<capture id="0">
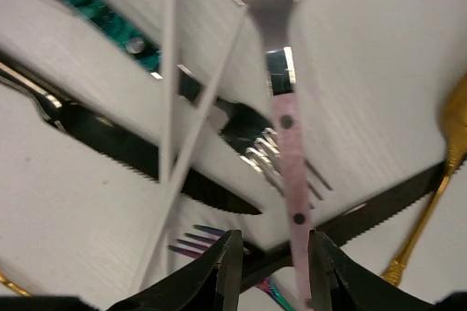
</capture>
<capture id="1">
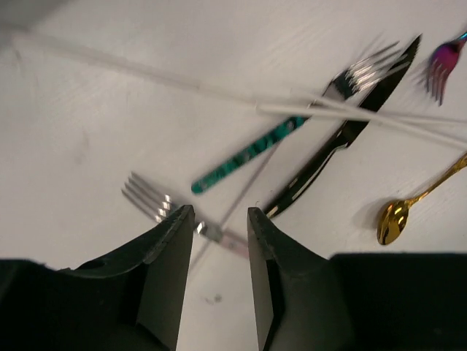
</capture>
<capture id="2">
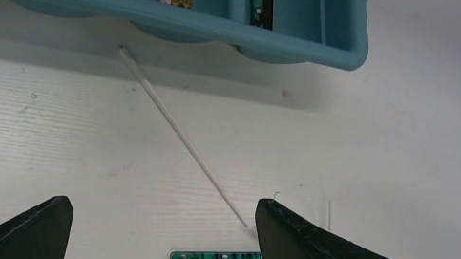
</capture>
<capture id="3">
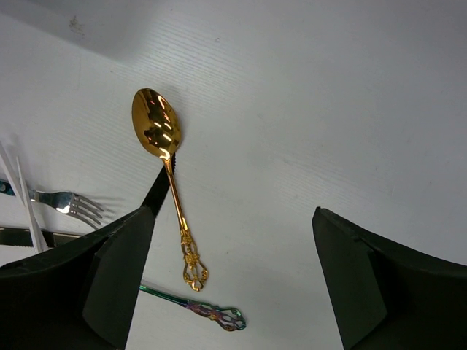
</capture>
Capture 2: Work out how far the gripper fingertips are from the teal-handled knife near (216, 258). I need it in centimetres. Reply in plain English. The distance from the fingertips to the teal-handled knife near (216, 258) is 25.1 centimeters.
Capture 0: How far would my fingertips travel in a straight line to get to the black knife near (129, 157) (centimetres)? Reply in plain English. Distance from the claw tips to the black knife near (129, 157) is estimated at 8.9 centimeters.
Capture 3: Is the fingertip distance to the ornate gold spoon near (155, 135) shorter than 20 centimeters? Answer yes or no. yes
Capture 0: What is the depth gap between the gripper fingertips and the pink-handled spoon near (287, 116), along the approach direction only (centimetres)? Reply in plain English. The pink-handled spoon near (287, 116) lies ahead of the gripper tips, along the gripper axis, by 4.9 centimeters.
